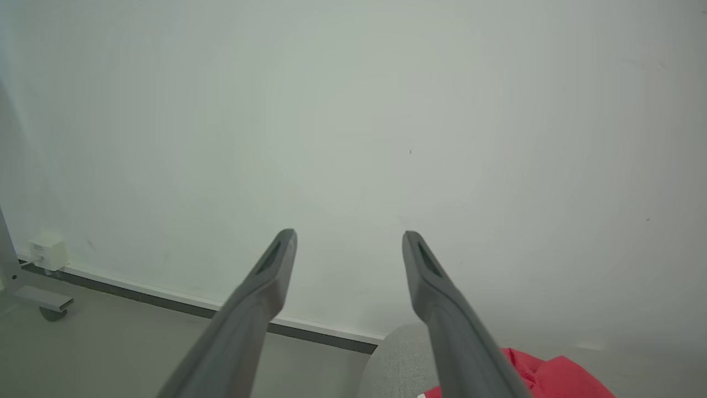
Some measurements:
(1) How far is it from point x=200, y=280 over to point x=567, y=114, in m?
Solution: 0.992 m.
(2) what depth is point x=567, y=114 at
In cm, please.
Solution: 51.3 cm.
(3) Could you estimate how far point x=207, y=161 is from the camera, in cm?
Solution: 65.1 cm.
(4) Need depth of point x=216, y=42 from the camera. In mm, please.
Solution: 553 mm.
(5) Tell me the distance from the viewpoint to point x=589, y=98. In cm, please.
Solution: 49.7 cm.
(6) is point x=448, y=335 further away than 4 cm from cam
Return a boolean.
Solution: True
